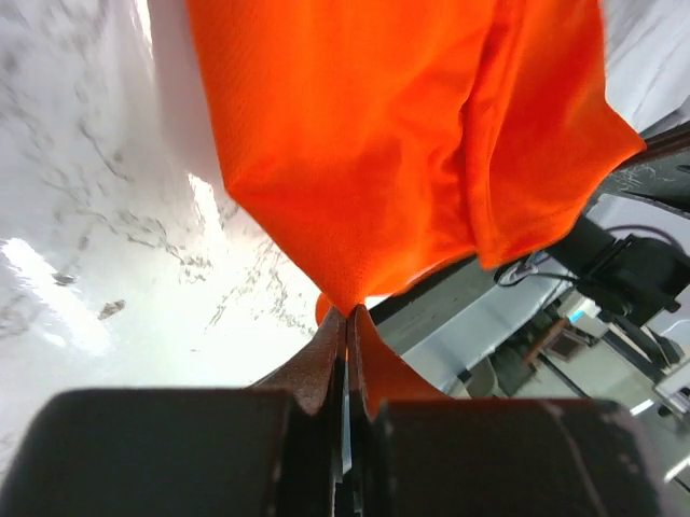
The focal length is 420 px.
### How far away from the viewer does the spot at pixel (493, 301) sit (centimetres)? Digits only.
61.0

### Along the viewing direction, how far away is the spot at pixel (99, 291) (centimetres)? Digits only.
14.9

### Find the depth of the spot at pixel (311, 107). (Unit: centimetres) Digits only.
14.6

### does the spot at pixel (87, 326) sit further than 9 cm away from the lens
Yes.

